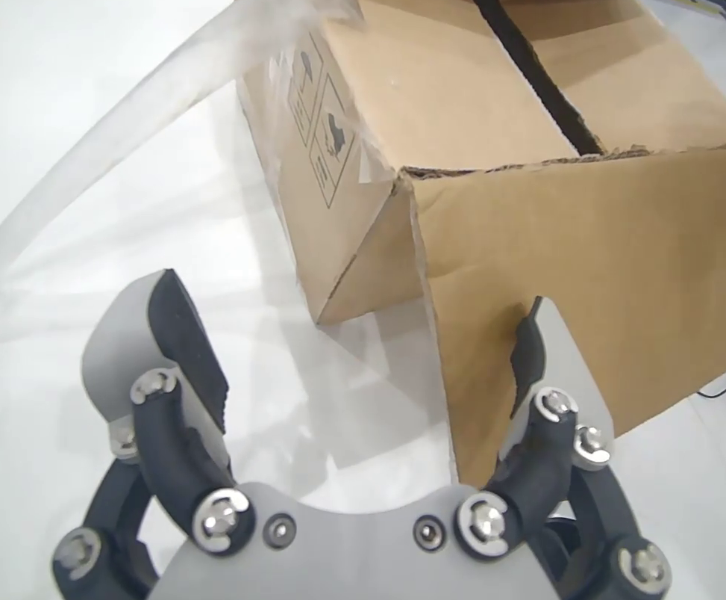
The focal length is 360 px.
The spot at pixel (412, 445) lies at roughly 0.24m from the camera.
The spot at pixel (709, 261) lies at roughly 0.18m from the camera.
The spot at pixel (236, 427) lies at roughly 0.22m from the camera.
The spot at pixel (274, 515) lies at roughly 0.06m from the camera.
